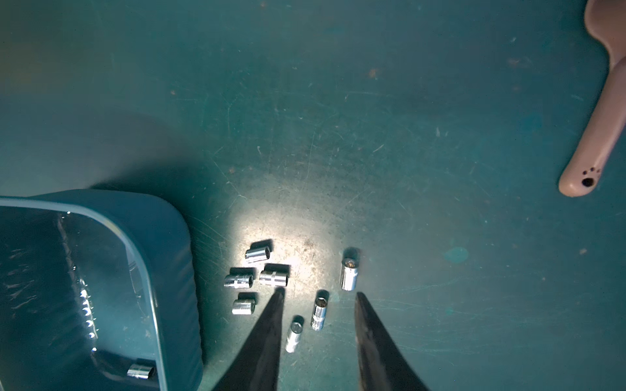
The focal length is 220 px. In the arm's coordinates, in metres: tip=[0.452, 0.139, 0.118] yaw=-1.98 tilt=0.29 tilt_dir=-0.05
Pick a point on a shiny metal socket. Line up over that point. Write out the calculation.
Shiny metal socket: at (349, 264)
Going straight down, the gripper lands at: (325, 225)
Gap right in the picture: about 0.022 m
Gap up in the picture: about -0.032 m
Picture right, in the arm's axes = (cos(yaw), sin(yaw)) = (cos(-1.98), sin(-1.98)) = (-0.398, -0.917)
Picture up, in the arm's axes = (-sin(yaw), cos(yaw)) = (0.917, -0.398)
Move = gap right * picture right + gap up * picture up = 0.022 * (-0.398, -0.917) + (-0.032) * (0.917, -0.398) = (-0.038, -0.007) m
New position = tip + move = (0.452, 0.139) + (-0.038, -0.007) = (0.414, 0.132) m
Length of the move = sqrt((-0.038)^2 + (-0.007)^2) = 0.039 m
Lined up before the move (within 0.02 m)? 0.039 >= 0.02, so no
